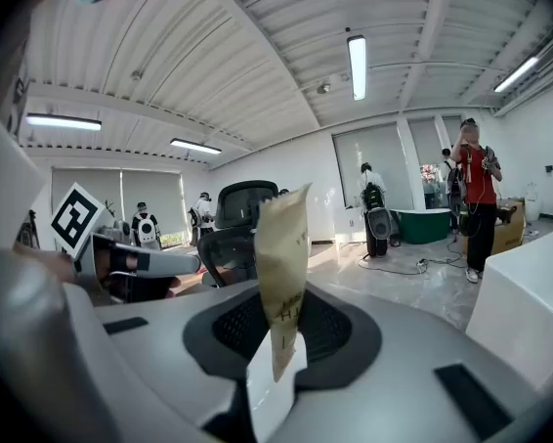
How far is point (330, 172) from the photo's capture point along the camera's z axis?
310.4 centimetres

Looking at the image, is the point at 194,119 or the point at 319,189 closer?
the point at 194,119

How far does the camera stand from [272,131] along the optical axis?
3.176 meters

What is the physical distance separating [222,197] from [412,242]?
3.115 metres

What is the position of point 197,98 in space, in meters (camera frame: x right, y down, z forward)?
(-1.255, -1.849, 1.693)

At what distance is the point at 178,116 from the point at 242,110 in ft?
3.821

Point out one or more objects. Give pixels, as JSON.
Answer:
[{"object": "flat tan paper packet", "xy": [282, 253]}]

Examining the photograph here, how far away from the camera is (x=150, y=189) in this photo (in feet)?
11.016

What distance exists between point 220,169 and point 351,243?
4.377 metres

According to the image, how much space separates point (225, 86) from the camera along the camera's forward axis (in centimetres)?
158.7

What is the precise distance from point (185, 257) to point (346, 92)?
3.151 m

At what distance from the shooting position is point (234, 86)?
1.627 metres

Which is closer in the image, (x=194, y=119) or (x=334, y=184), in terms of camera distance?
(x=194, y=119)

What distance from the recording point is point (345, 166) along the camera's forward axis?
3005 millimetres

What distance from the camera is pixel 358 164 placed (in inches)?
113.11

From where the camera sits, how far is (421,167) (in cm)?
220.2

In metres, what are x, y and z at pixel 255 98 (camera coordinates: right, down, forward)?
(-0.383, -2.011, 1.957)

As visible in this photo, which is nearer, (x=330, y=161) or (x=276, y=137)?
(x=330, y=161)
